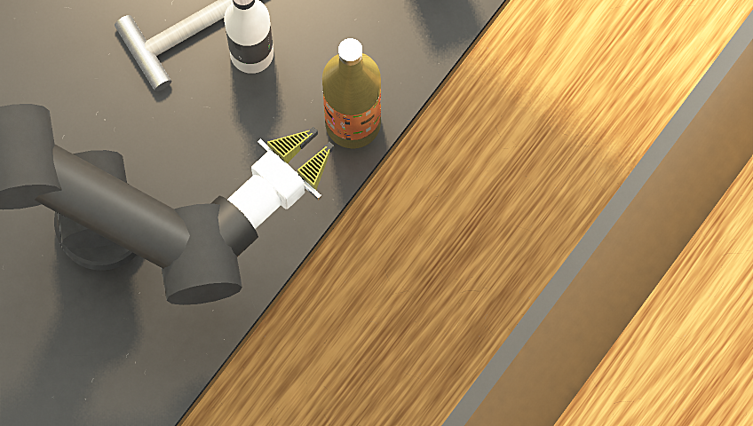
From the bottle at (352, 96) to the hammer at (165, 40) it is 0.34 meters.
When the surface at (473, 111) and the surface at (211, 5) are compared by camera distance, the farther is the surface at (473, 111).
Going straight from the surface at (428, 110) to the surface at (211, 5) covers 0.83 meters.
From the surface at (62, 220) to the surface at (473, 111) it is 1.14 meters.
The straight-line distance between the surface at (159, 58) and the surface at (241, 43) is 0.17 meters.
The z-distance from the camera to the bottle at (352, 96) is 3.36 meters.
